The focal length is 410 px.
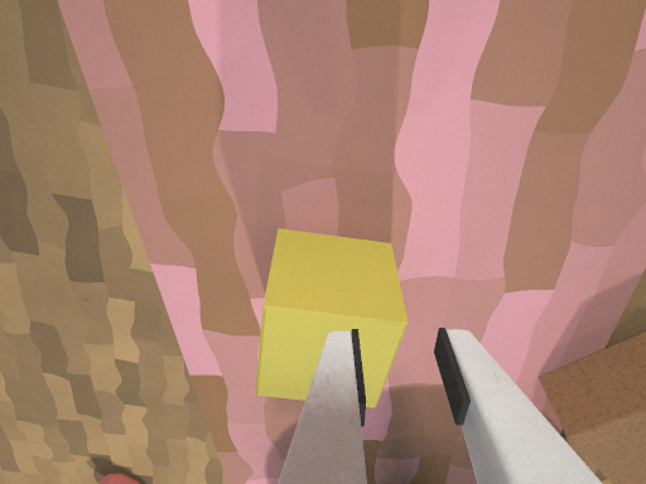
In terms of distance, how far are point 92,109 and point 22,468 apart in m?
0.29

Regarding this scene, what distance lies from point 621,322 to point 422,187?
133mm

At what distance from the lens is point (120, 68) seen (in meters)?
0.14

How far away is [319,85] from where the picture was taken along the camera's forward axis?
14.0 cm

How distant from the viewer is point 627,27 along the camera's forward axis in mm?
128

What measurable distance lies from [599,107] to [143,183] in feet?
0.56

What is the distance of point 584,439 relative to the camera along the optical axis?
19.7 centimetres

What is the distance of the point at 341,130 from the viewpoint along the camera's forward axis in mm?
149

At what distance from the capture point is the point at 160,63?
0.14 m

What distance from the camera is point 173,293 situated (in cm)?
19.5

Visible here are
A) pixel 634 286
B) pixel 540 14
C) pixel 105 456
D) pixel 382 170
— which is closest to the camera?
pixel 540 14

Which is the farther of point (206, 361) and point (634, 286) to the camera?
point (206, 361)

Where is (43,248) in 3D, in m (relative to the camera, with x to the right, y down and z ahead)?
(-0.125, 0.003, 0.185)

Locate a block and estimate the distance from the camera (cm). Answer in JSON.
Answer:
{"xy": [323, 303], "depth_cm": 13.9}

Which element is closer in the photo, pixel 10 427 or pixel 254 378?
pixel 254 378

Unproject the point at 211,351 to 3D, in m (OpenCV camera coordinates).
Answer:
(-0.059, 0.058, 0.218)

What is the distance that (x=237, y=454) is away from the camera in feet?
0.91

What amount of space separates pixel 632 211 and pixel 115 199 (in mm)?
210
